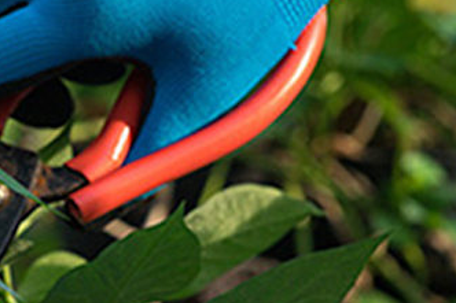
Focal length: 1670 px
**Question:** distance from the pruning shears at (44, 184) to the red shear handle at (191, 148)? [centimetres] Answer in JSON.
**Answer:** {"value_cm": 5.3}

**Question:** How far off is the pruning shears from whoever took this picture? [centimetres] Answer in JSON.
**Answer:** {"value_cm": 54.0}

